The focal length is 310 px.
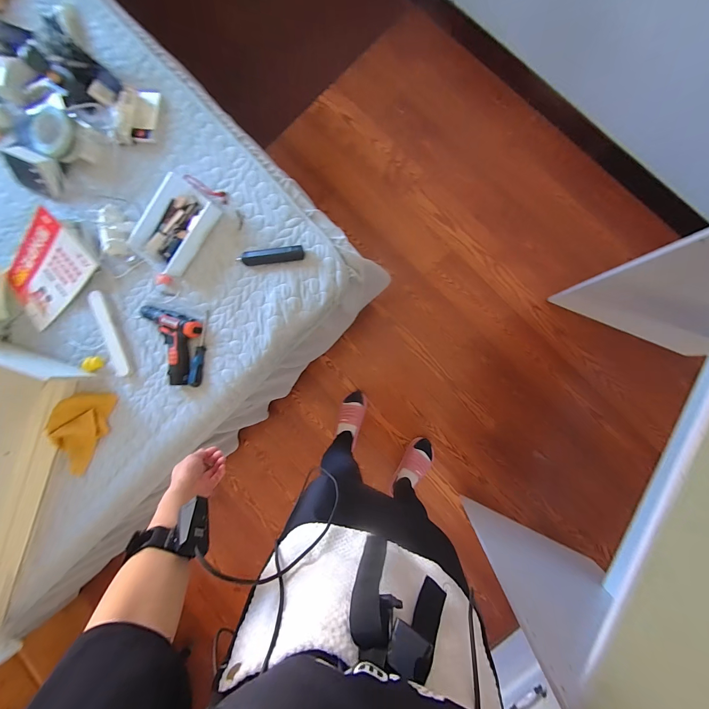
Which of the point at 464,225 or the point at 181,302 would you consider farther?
the point at 464,225

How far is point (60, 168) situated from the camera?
0.875m

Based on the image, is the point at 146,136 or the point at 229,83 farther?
the point at 229,83

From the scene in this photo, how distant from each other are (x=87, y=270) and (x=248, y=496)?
941 millimetres

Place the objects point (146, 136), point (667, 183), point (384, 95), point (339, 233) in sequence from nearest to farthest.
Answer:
point (339, 233) < point (146, 136) < point (667, 183) < point (384, 95)

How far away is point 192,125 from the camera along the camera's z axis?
0.842 meters

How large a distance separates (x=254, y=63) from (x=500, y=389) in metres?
1.699

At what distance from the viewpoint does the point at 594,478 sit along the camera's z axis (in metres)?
1.055

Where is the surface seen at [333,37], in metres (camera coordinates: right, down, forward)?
(-0.089, -1.376, 1.354)

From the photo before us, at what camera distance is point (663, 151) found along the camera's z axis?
1027mm

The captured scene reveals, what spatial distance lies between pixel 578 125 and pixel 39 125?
1698 mm

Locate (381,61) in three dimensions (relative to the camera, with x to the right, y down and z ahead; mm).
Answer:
(107, -1166, 1243)

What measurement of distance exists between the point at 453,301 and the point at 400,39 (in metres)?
1.081

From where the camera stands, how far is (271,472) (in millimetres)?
1266

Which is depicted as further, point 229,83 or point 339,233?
point 229,83

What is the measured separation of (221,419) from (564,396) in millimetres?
1132

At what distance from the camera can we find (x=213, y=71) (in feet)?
4.256

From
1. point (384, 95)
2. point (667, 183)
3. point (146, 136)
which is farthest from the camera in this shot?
point (384, 95)

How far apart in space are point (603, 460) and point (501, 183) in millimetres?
1047

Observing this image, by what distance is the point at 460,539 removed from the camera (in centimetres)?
114.4

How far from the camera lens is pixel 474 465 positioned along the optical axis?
115.4 cm

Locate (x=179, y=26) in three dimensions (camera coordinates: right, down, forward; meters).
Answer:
(-0.661, -1.243, 1.183)

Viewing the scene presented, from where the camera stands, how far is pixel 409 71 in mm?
1222
